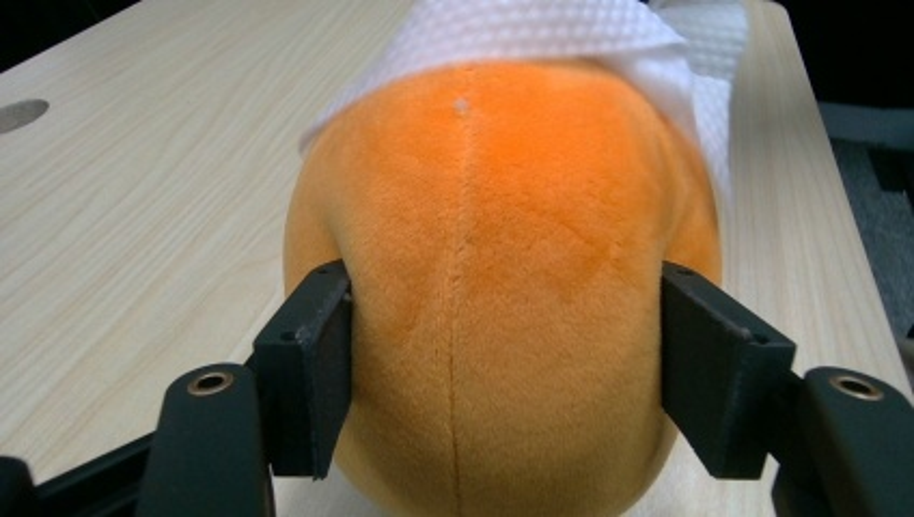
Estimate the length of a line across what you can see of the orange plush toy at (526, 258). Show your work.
Physical span ≈ 9.9 cm
Opposite edges: (283, 258), (721, 258)
Span in pixels = 721 - 283 = 438 px
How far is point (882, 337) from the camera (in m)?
0.160
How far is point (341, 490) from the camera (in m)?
0.142
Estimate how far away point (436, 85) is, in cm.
8.5
